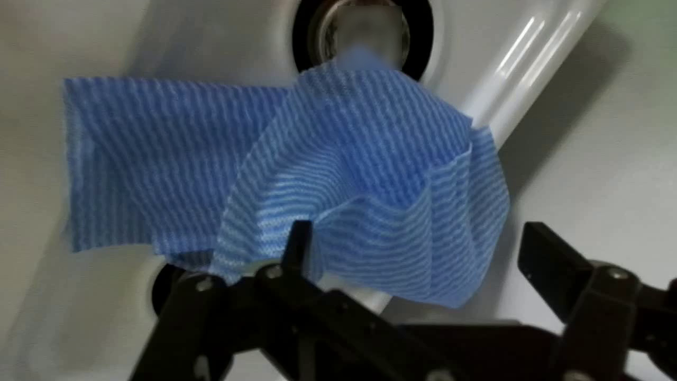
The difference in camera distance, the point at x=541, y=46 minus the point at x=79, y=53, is 7.3 centimeters.
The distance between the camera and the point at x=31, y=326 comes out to 27.9 centimeters.
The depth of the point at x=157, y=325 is 9.2 centimeters.
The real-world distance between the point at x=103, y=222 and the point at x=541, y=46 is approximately 32.6 centimeters.
